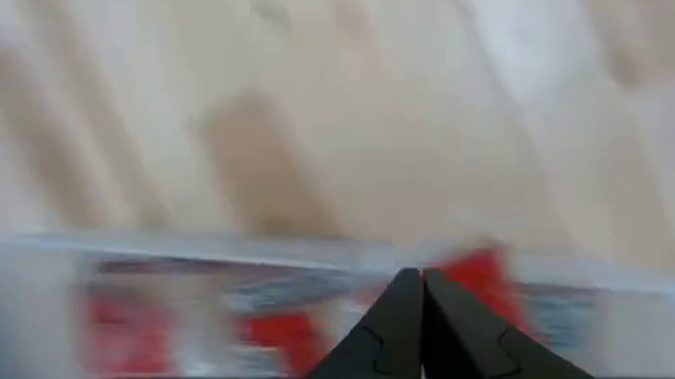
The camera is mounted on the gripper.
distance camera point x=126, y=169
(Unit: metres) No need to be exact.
0.21 metres

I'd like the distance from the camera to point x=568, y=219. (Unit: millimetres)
165 millimetres

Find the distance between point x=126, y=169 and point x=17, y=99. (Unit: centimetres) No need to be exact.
6 centimetres

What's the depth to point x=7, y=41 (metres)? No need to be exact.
0.22 metres

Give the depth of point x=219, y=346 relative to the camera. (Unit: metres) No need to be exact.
0.19 metres

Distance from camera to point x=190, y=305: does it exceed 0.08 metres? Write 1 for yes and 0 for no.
1

